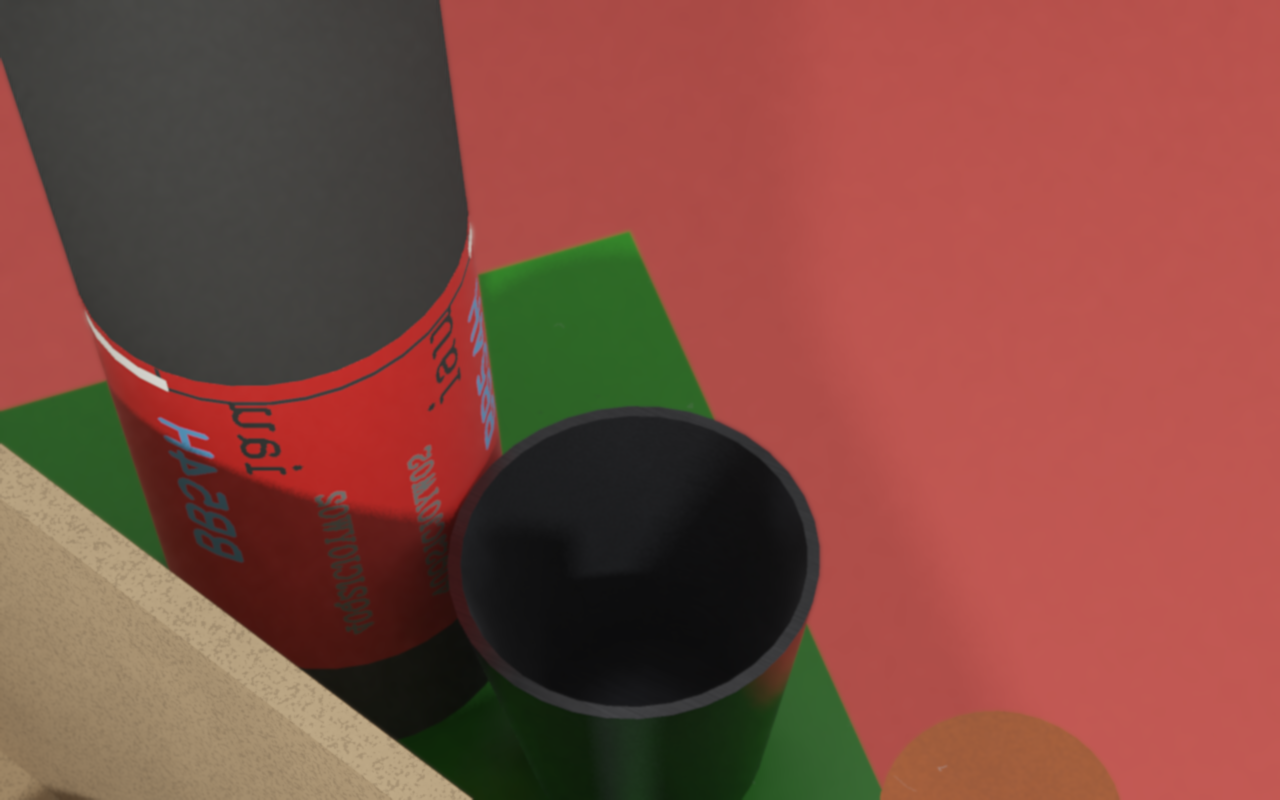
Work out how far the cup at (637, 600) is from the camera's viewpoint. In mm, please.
675 millimeters
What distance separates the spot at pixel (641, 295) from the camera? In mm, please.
761 millimeters
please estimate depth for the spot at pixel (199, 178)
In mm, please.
498 millimeters
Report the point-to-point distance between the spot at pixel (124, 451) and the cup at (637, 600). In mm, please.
160 millimeters
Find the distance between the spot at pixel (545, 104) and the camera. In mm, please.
1938 millimeters
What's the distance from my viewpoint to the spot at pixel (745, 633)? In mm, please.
663 millimeters
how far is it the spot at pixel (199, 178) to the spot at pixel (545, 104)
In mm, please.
1452 millimeters
